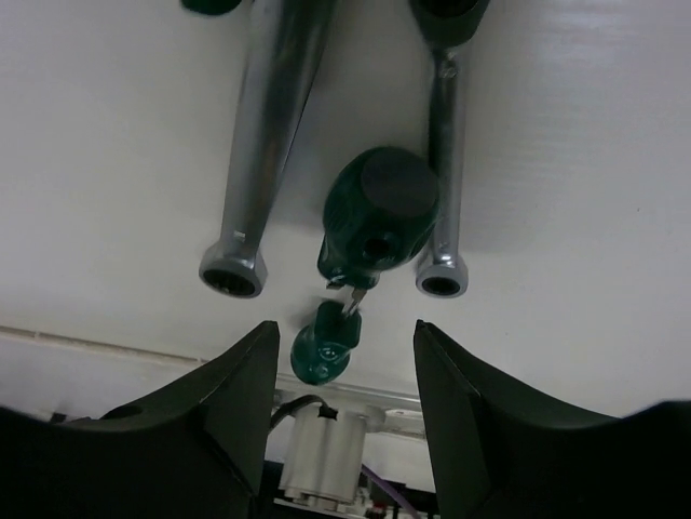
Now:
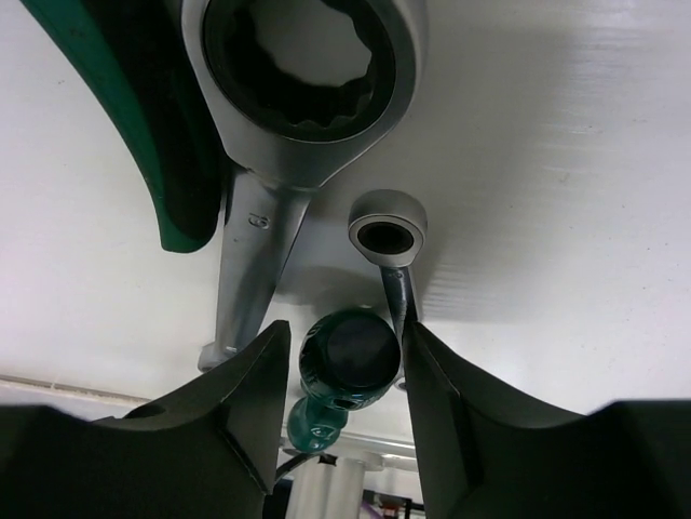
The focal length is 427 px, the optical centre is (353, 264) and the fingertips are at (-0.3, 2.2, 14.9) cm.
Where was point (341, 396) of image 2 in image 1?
[376, 233]
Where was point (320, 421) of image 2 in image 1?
[330, 338]
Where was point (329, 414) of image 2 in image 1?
[341, 331]
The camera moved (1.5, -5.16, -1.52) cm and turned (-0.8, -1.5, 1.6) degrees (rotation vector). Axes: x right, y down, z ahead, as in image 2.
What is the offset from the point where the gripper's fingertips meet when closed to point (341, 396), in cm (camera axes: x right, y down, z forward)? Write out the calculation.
In image 1: (376, 233)
Lens distortion: small
With the camera's turn undone = (376, 233) rotated by (0.8, 1.5, -1.6) degrees = (386, 226)
Shift in y = 226 - 396 = -170 px
Pixels from centre = 226 - 264 = -38 px
Depth = (focal length · move down - pixels from centre · move ahead) / shift = (427 · (-5.16) - (-38) · (-1.52)) / (-170) = (-2203.32 - 57.76) / (-170) = -2261.08 / (-170) = 13.3 cm
Right of the camera = (x - centre x) · depth / focal length = (341 - 353) · 13.3 / 427 = -0.4 cm
Down from the camera = (y - centre y) · depth / focal length = (396 - 264) · 13.3 / 427 = 4.1 cm
From the fingertips = (right, down, depth) - fingertips = (-0.4, 4.1, 13.3) - (-0.3, 2.2, 14.9) = (-0.1, 1.9, -1.6) cm
Between the fingers? maybe
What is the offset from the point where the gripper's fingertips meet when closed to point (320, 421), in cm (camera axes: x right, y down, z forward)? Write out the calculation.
In image 1: (330, 338)
Lens distortion: small
With the camera's turn undone = (330, 338) rotated by (0.8, 1.5, -1.6) degrees = (343, 332)
Shift in y = 332 - 421 = -89 px
Pixels from centre = 332 - 264 = 68 px
Depth = (focal length · move down - pixels from centre · move ahead) / shift = (427 · (-5.16) - 68 · (-1.52)) / (-89) = (-2203.32 - (-103.36)) / (-89) = -2099.96 / (-89) = 23.6 cm
Right of the camera = (x - centre x) · depth / focal length = (320 - 353) · 23.6 / 427 = -1.8 cm
Down from the camera = (y - centre y) · depth / focal length = (421 - 264) · 23.6 / 427 = 8.7 cm
From the fingertips = (right, down, depth) - fingertips = (-1.8, 8.7, 23.6) - (-0.3, 2.2, 14.9) = (-1.5, 6.5, 8.7) cm
Between the fingers? no
